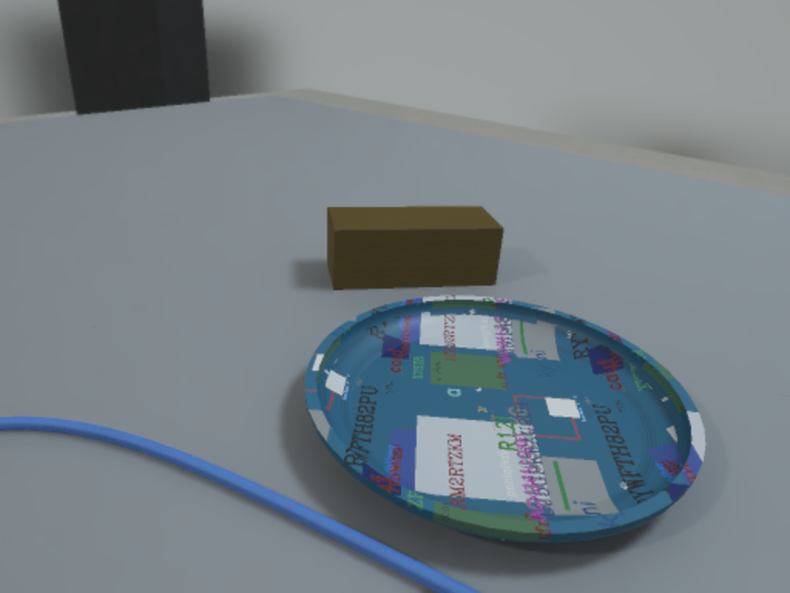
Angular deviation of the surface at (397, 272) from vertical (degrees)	0 degrees
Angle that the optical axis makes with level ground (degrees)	26 degrees
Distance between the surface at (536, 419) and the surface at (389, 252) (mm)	142 millimetres
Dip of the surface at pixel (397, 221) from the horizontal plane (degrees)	1 degree
